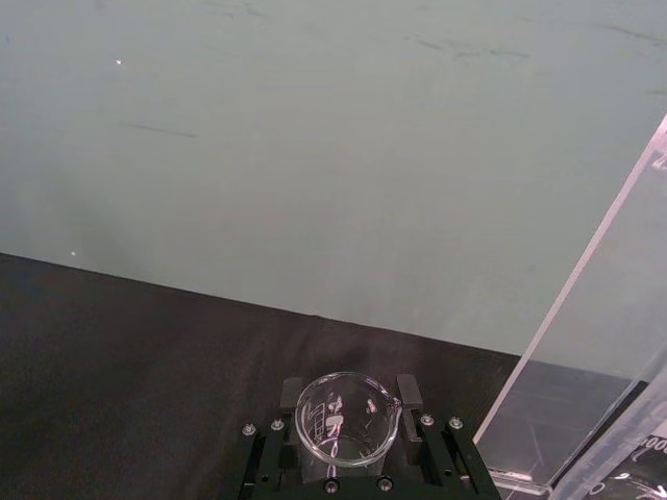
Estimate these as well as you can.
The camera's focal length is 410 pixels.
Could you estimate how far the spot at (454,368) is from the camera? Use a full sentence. The spot at (454,368) sits 269 mm from the camera.
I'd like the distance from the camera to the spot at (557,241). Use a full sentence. The spot at (557,241) has a depth from the camera of 635 mm.
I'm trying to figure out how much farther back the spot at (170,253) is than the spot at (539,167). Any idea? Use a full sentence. The additional distance from the camera to the spot at (170,253), beyond the spot at (539,167), is 174 mm.
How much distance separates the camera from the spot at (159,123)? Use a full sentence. Relative to the camera, the spot at (159,123) sits at a depth of 609 mm.
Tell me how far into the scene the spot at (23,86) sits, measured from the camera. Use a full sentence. The distance from the camera to the spot at (23,86) is 600 mm.
